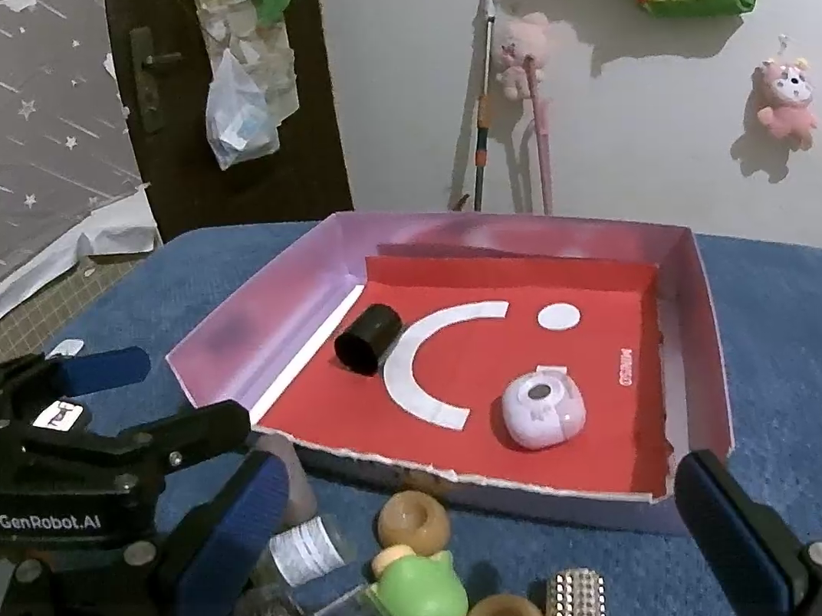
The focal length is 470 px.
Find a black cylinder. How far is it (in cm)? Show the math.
Location: (368, 339)
Endpoints: (349, 370), (386, 306)
Span in pixels = sqrt((386 - 349)**2 + (370 - 306)**2) = 74 px
Actual span ~ 5.4 cm
Distance = focal length * actual span / span in pixels = 470 * 5.4 / 74 = 34.3 cm
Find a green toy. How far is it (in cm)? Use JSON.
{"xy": [419, 594], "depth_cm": 16.6}
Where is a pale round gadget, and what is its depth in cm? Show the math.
Location: (544, 410)
Endpoints: (505, 427), (580, 390)
Span in pixels = sqrt((580 - 505)**2 + (427 - 390)**2) = 84 px
Actual span ~ 4.7 cm
Distance = focal length * actual span / span in pixels = 470 * 4.7 / 84 = 26.3 cm
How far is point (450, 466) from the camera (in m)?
0.255
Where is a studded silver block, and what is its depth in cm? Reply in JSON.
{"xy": [577, 603], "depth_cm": 16.3}
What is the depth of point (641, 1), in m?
0.910
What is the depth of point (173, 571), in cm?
5.8
